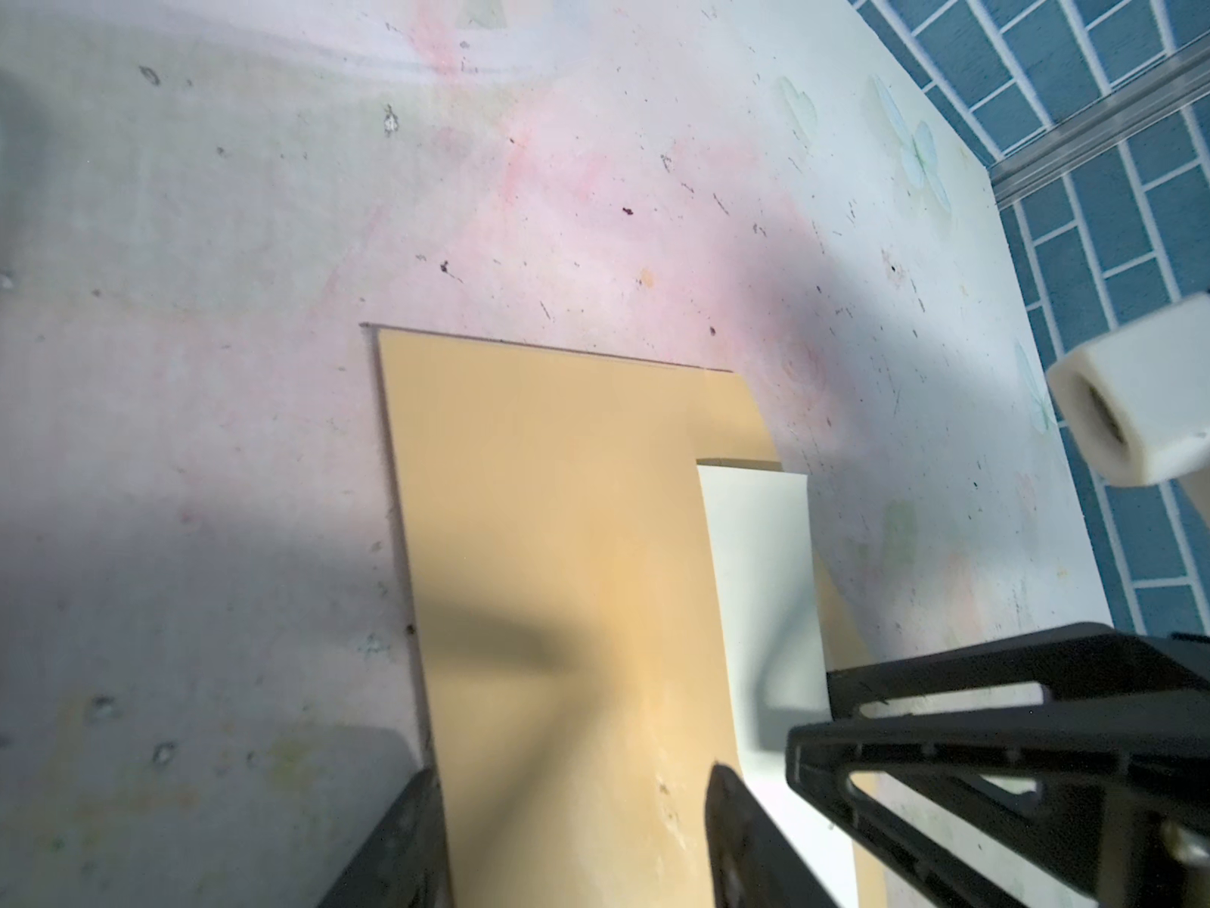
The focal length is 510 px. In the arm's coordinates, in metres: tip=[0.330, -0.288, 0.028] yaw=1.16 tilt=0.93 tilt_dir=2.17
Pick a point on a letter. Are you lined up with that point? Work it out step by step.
Letter: at (758, 589)
Where the gripper would land if lowered straight down: (518, 775)
Offset right in the image ≈ 0.083 m
Offset up in the image ≈ 0.040 m
Image right, in the arm's axes = (cos(yaw), sin(yaw)) = (cos(1.16), sin(1.16)) = (0.399, 0.917)
Image up, in the arm's axes = (-sin(yaw), cos(yaw)) = (-0.917, 0.399)
Move = offset right · image right + offset up · image up = 0.083 · (0.399, 0.917) + 0.040 · (-0.917, 0.399) = (-0.004, 0.092) m
New position = tip + move = (0.330, -0.288) + (-0.004, 0.092) = (0.326, -0.196) m
Length of the move = √((-0.004)² + 0.092²) = 0.092 m
Lined up (within 0.02 m)? 0.092 ≥ 0.02, so no
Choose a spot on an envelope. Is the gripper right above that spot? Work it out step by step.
Envelope: at (547, 511)
Where the gripper would land if lowered straight down: (518, 775)
Offset right in the image ≈ 0.007 m
Offset up in the image ≈ 0.054 m
Image right, in the arm's axes = (cos(yaw), sin(yaw)) = (cos(1.16), sin(1.16)) = (0.399, 0.917)
Image up, in the arm's axes = (-sin(yaw), cos(yaw)) = (-0.917, 0.399)
Move = offset right · image right + offset up · image up = 0.007 · (0.399, 0.917) + 0.054 · (-0.917, 0.399) = (-0.047, 0.028) m
New position = tip + move = (0.330, -0.288) + (-0.047, 0.028) = (0.283, -0.260) m
Length of the move = √((-0.047)² + 0.028²) = 0.055 m
Lined up (within 0.02 m)? 0.055 ≥ 0.02, so no
